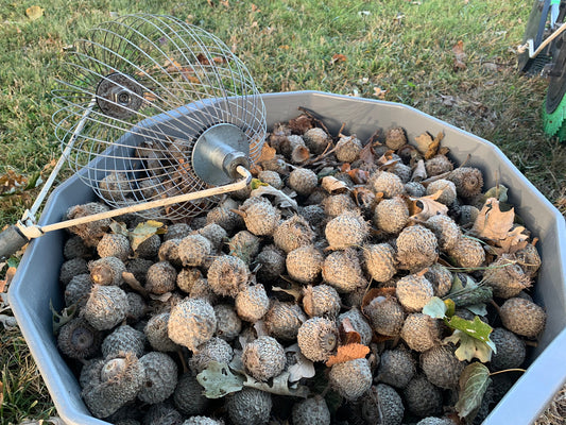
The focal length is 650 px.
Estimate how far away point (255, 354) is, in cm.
56.3
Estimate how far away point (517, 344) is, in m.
0.603
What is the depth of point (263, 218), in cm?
66.8
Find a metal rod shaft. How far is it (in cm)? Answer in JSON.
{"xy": [142, 206], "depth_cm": 60.9}
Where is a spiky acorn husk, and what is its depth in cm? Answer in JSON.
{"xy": [115, 386], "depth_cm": 54.0}
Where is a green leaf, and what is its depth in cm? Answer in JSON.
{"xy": [472, 390], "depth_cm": 55.6}
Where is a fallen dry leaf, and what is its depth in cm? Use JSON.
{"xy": [493, 221], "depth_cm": 67.5}
